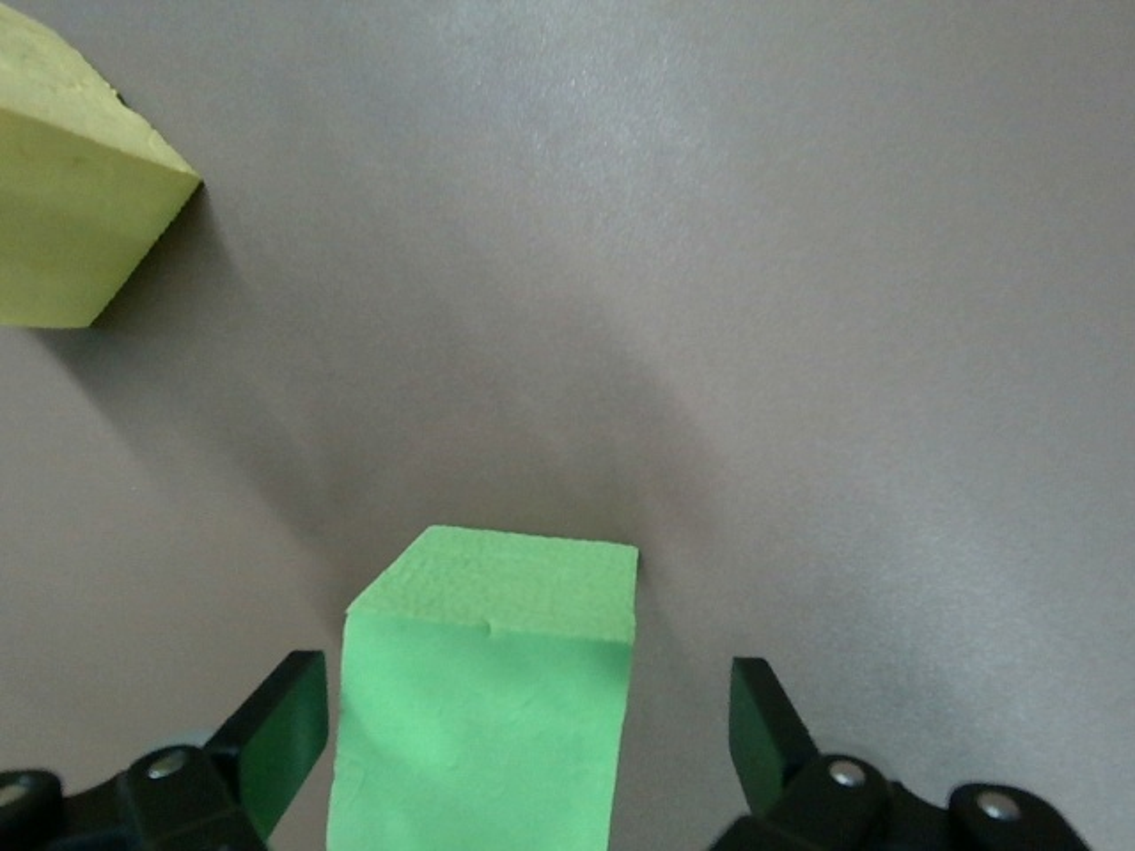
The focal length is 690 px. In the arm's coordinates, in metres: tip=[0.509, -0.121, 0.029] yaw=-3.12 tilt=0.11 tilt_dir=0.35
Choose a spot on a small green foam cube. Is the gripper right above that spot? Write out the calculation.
Small green foam cube: pixel (490, 701)
Where the gripper would land: (529, 692)
Gap right in the picture ≈ -0.004 m
Gap up in the picture ≈ 0.011 m
Picture right, in the arm's axes = (cos(yaw), sin(yaw)) = (cos(-3.12), sin(-3.12)) = (-1.000, -0.022)
Picture up, in the arm's axes = (-sin(yaw), cos(yaw)) = (0.022, -1.000)
Move = gap right · picture right + gap up · picture up = -0.004 · (-1.000, -0.022) + 0.011 · (0.022, -1.000) = (0.004, -0.011) m
Target = tip + move = (0.509, -0.121) + (0.004, -0.011) = (0.513, -0.132) m
Length of the move = √(0.004² + (-0.011)²) = 0.012 m
Lined up (within 0.02 m)? 0.012 < 0.02, so yes
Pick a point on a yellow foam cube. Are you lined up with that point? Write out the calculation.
Yellow foam cube: pixel (70, 213)
Where the gripper would land: (529, 692)
Gap right in the picture ≈ -0.111 m
Gap up in the picture ≈ 0.116 m
Picture right, in the arm's axes = (cos(yaw), sin(yaw)) = (cos(-3.12), sin(-3.12)) = (-1.000, -0.022)
Picture up, in the arm's axes = (-sin(yaw), cos(yaw)) = (0.022, -1.000)
Move = gap right · picture right + gap up · picture up = -0.111 · (-1.000, -0.022) + 0.116 · (0.022, -1.000) = (0.114, -0.114) m
Target = tip + move = (0.509, -0.121) + (0.114, -0.114) = (0.623, -0.235) m
Length of the move = √(0.114² + (-0.114)²) = 0.161 m
Lined up (within 0.02 m)? 0.161 ≥ 0.02, so no
